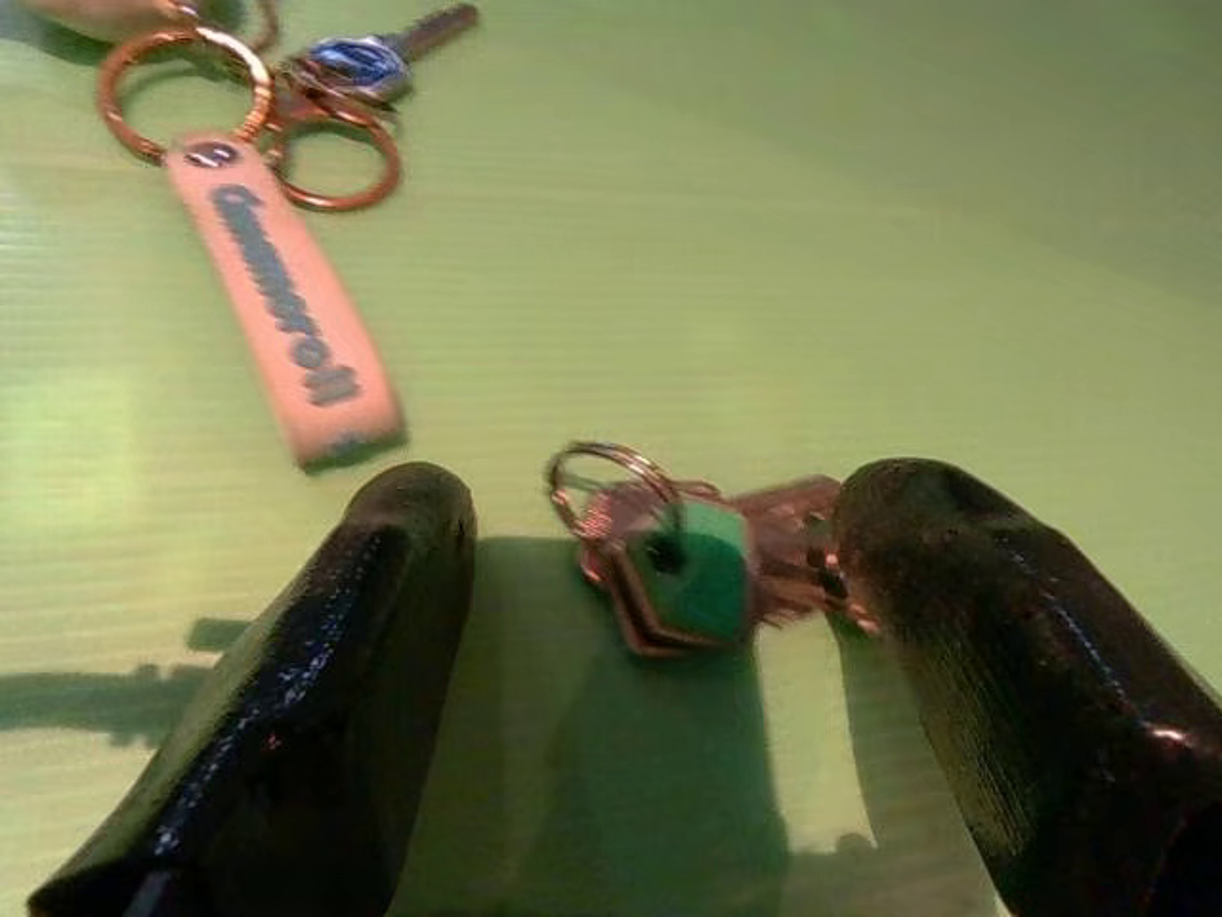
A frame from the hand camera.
How wide is the pale strap tag, so I know how far to open the claw (m)?
0.015 m
How far does the pale strap tag lie from the point of view of this shot?
a. 0.105 m
b. 0.433 m
c. 0.213 m
d. 0.051 m
a.
